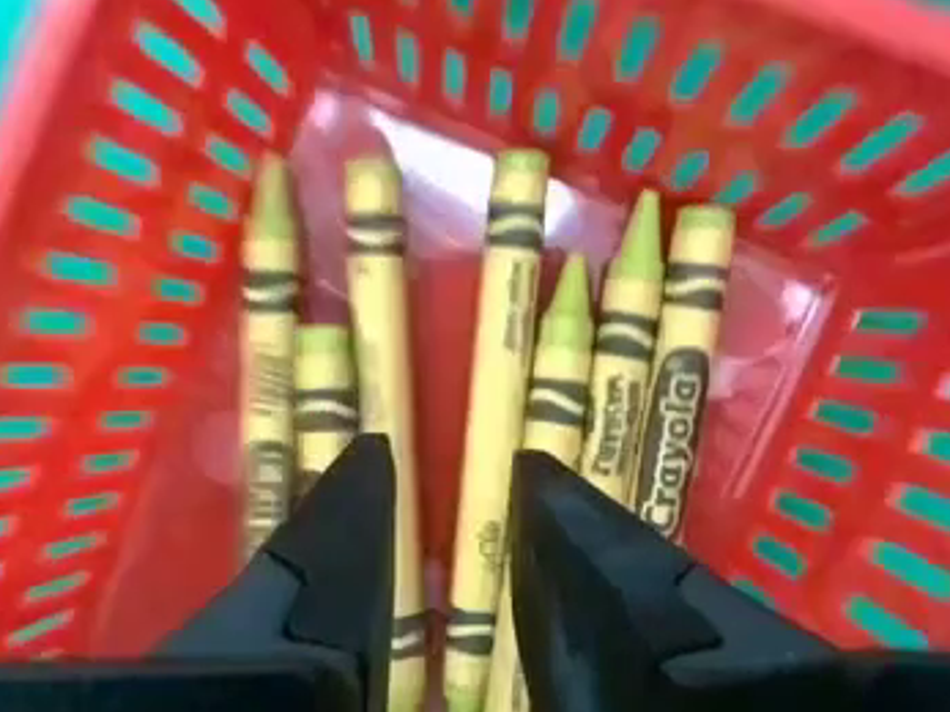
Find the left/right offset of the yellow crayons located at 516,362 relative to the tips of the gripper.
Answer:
right 1.1 centimetres
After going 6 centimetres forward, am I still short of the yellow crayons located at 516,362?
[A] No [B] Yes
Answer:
[A] No
